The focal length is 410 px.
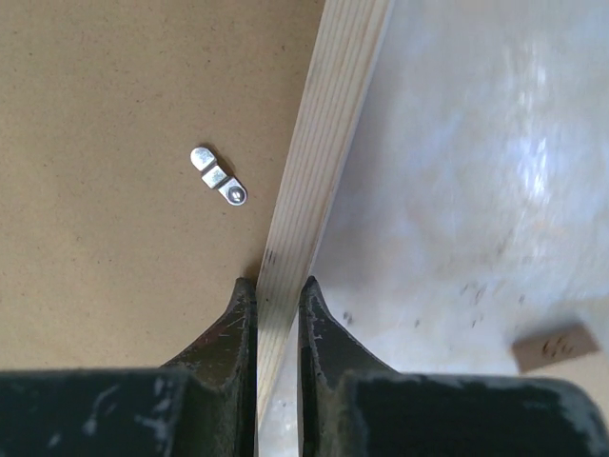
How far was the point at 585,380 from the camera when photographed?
131 millimetres

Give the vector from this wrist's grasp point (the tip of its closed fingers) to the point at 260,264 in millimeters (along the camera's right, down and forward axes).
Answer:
(-9, -8, 4)

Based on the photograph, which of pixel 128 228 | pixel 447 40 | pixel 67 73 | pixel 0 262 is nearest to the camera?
pixel 447 40

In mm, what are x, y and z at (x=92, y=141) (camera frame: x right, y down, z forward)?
(-76, -31, 146)

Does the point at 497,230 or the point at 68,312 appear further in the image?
the point at 68,312

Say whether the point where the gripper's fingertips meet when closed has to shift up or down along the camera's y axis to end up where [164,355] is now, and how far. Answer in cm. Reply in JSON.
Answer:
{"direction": "down", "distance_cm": 3.6}

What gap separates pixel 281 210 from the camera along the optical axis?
5.45 inches

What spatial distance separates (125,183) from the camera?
0.493 ft

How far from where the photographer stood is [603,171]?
0.118 metres

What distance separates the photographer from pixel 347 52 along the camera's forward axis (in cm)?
11.5

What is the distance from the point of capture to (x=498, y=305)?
0.142 meters

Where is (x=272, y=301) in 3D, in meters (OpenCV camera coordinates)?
(-0.009, 0.021, 0.119)

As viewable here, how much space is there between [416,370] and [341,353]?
9.1 cm

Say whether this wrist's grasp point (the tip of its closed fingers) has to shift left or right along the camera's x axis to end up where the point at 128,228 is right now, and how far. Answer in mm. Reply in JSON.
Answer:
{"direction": "left", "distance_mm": 61}

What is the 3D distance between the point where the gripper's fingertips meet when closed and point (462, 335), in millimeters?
67

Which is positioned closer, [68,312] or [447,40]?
[447,40]

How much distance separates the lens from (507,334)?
146mm

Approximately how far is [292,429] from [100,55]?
16.9 cm

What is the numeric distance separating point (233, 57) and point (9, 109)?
90 mm

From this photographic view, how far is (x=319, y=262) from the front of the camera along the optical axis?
150 mm

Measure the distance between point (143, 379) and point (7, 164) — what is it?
16.7 cm

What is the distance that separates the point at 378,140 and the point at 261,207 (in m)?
0.046

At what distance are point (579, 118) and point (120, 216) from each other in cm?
15.5

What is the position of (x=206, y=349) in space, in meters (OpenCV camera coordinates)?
(-0.020, 0.025, 0.083)

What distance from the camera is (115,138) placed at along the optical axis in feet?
0.472

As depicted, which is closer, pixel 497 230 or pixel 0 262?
pixel 497 230

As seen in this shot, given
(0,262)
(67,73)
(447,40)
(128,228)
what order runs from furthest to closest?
(0,262) > (128,228) > (67,73) > (447,40)
